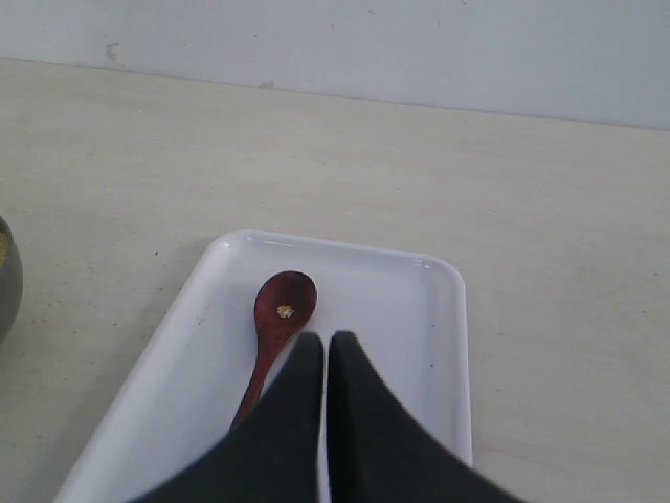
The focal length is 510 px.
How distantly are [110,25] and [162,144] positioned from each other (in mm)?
206

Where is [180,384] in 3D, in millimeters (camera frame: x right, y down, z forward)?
(-94, 95, 321)

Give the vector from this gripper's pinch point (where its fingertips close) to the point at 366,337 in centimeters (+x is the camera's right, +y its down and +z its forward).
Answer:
(2.4, 4.3, 23.9)

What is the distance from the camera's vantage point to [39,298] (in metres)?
0.376

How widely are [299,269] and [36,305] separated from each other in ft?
0.627

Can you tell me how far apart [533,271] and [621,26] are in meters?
0.354

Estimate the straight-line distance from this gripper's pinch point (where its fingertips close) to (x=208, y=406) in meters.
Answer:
0.215

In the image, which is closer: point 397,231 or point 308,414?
point 308,414

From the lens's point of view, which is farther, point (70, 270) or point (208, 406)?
point (70, 270)

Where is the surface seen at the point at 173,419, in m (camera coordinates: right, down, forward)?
(-0.093, 0.109, 0.301)

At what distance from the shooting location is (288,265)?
1.373ft

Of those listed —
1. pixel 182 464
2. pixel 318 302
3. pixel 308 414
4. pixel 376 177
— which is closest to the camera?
pixel 308 414

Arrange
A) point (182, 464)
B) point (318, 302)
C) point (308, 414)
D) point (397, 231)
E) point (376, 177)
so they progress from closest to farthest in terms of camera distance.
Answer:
1. point (308, 414)
2. point (182, 464)
3. point (318, 302)
4. point (397, 231)
5. point (376, 177)

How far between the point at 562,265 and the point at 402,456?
0.407 metres

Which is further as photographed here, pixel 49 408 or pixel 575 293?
pixel 575 293

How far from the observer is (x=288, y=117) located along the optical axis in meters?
0.646

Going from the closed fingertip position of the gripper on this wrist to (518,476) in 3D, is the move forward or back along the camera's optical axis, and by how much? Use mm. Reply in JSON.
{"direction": "forward", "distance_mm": 164}

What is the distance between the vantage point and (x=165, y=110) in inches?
25.23

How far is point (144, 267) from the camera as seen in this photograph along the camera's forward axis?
1.339 feet

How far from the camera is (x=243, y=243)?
1.421 feet

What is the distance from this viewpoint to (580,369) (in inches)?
13.62

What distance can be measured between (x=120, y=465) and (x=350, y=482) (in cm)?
24.9

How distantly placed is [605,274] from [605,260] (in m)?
0.019

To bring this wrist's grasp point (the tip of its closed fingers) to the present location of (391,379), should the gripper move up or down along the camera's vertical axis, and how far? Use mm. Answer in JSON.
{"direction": "down", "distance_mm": 63}

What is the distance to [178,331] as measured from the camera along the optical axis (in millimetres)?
353

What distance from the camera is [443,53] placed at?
0.638 meters

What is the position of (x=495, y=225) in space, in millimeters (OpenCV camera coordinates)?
(150, -5, 477)
